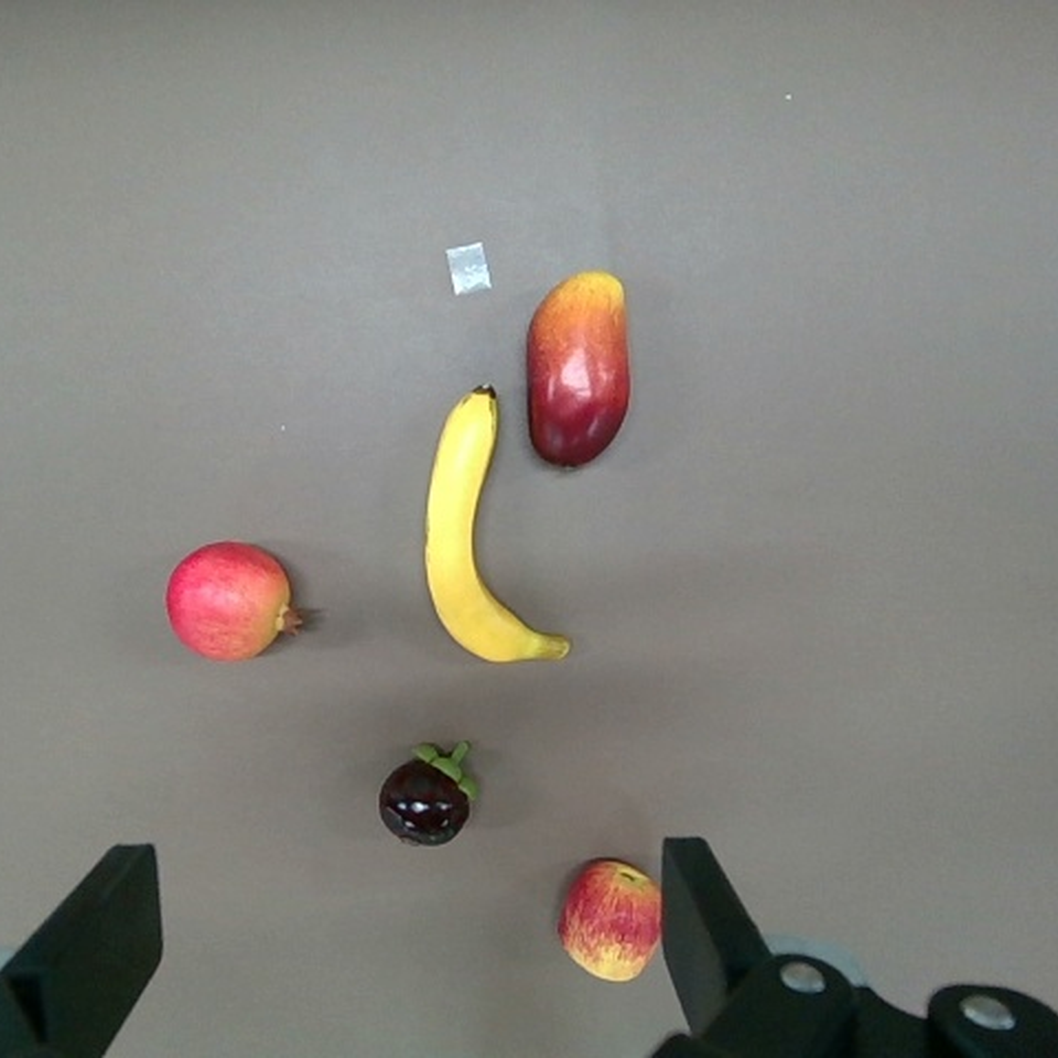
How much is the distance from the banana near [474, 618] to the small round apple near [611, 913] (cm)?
21.8 centimetres

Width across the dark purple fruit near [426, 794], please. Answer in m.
0.064 metres

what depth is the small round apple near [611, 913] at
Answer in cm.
56.7 centimetres

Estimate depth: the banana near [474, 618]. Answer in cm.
56.1 centimetres

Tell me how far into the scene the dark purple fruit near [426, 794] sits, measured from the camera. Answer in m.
0.565 metres

